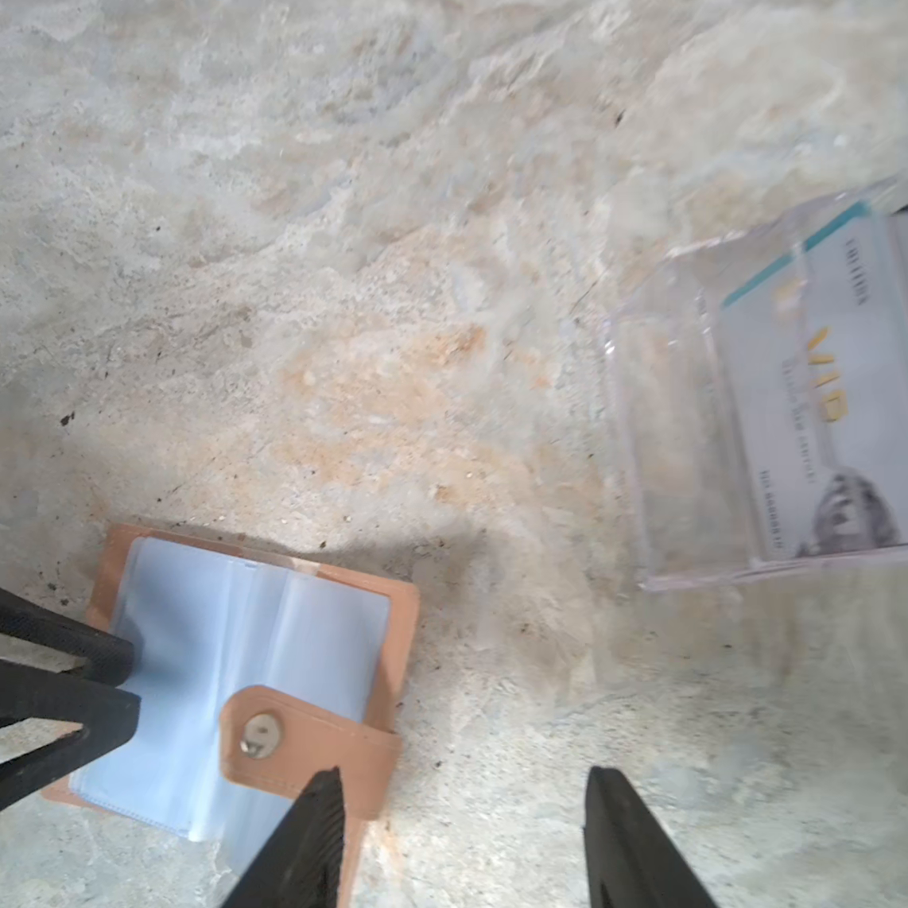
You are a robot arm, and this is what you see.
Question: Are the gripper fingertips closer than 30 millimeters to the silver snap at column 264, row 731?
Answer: Nope

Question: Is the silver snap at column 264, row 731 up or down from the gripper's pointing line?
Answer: Down

